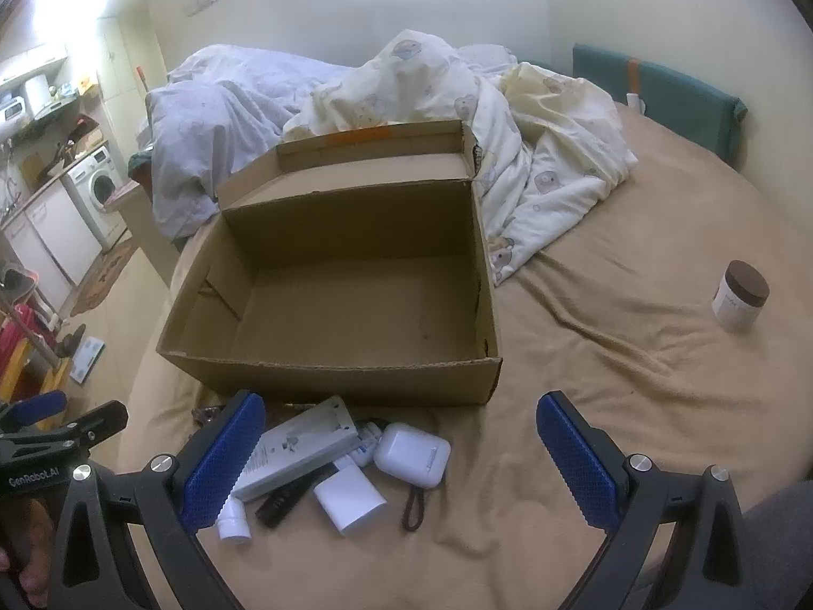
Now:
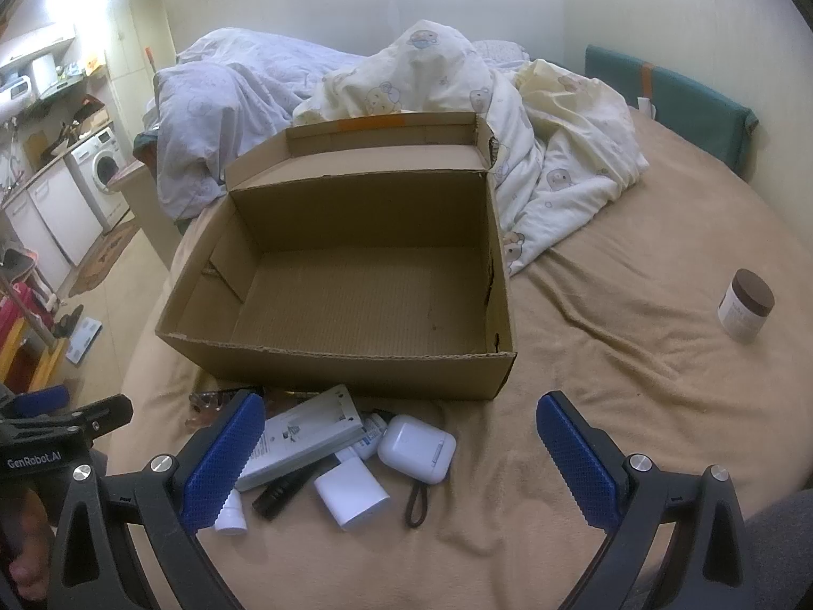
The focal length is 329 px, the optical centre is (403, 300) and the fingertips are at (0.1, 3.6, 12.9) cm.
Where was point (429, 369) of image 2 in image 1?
[420, 378]
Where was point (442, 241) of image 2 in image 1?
[431, 250]
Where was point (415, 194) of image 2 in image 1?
[402, 206]
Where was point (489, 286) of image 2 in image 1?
[477, 293]
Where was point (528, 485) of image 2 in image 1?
[522, 486]
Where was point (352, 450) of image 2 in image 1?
[349, 458]
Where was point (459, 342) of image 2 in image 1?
[450, 350]
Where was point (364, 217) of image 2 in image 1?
[354, 230]
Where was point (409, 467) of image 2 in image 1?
[405, 473]
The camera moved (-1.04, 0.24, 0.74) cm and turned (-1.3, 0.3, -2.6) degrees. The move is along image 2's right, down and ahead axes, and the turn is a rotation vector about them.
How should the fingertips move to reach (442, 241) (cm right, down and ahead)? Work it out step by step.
In image 1: (431, 250)
Lens distortion: small
With the camera's turn undone = (431, 250) rotated by (1.3, -0.3, 2.6) degrees = (432, 244)
Parallax in x = 432 - 442 = -10 px
Pixels from centre = 432 - 403 = 29 px
Depth = (focal length · move right - pixels from centre · move ahead) / parallax = (329 · (-1.04) - 29 · 0.74) / (-10) = (-342.16 - 21.46) / (-10) = -363.62 / (-10) = 36.4 cm
Right of the camera = (x - centre x) · depth / focal length = (442 - 403) · 36.4 / 329 = 4.3 cm
Down from the camera = (y - centre y) · depth / focal length = (241 - 300) · 36.4 / 329 = -6.5 cm
Offset = (right, down, depth) - fingertips = (4.3, -6.5, 36.4) - (0.1, 3.6, 12.9) = (4.2, -10.1, 23.5) cm
Between the fingers? no
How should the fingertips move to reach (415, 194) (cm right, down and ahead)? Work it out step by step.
In image 1: (402, 206)
Lens distortion: too large to triangulate
Depth by eye ≈ 30.9 cm
Right of the camera ≈ 1.2 cm
Down from the camera ≈ -10.3 cm
Offset = (right, down, depth) - fingertips = (1.2, -10.3, 30.9) - (0.1, 3.6, 12.9) = (1.1, -13.9, 18.0) cm
Between the fingers? no
